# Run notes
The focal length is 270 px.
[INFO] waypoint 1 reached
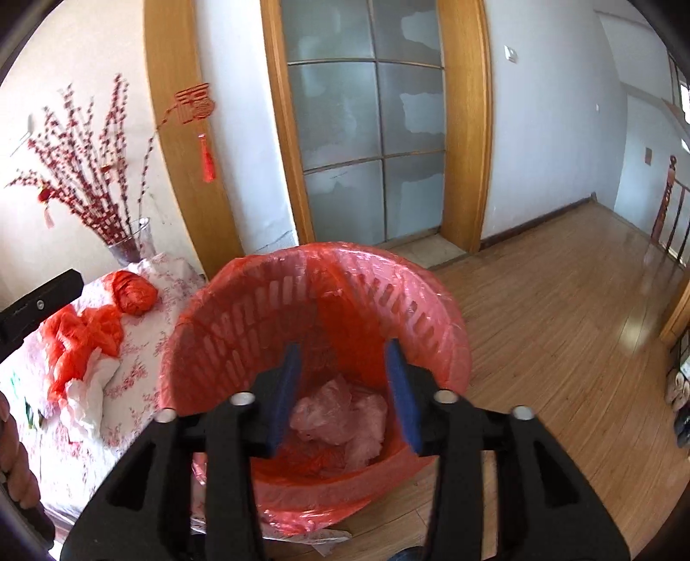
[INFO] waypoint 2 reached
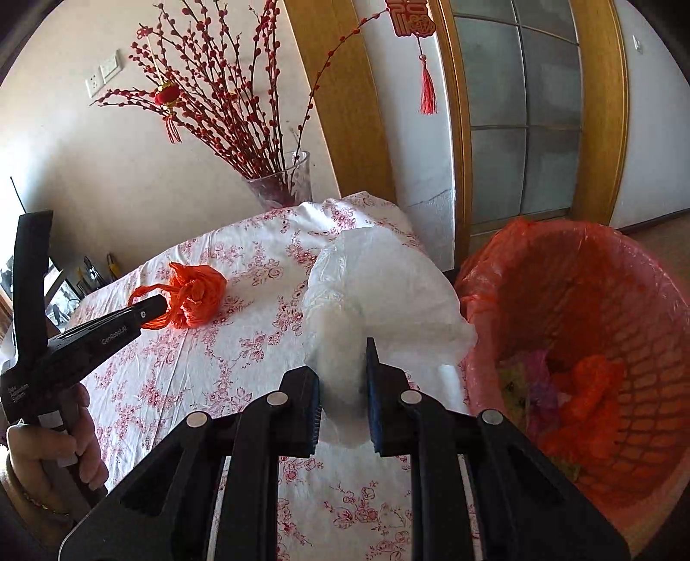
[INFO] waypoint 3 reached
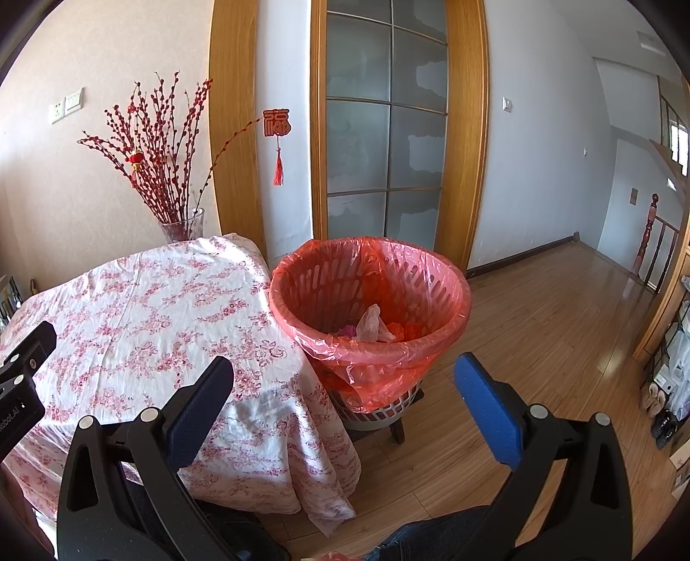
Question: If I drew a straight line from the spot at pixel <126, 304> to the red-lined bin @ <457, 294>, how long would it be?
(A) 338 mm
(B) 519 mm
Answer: (B)

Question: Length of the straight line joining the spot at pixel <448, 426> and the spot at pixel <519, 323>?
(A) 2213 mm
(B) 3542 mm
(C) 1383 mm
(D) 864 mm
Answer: (D)

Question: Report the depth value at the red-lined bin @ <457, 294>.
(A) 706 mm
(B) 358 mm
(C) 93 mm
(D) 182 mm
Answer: (B)

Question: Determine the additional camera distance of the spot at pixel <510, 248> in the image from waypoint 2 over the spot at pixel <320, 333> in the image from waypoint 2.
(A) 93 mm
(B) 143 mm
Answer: (A)

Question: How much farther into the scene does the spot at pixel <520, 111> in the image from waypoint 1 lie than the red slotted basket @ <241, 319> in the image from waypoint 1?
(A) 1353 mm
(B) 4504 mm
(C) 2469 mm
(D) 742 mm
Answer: (D)

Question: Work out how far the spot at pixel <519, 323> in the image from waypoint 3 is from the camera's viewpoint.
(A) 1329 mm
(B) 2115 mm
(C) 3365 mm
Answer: (A)

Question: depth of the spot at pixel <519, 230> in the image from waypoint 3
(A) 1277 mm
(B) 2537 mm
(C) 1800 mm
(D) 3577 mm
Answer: (C)

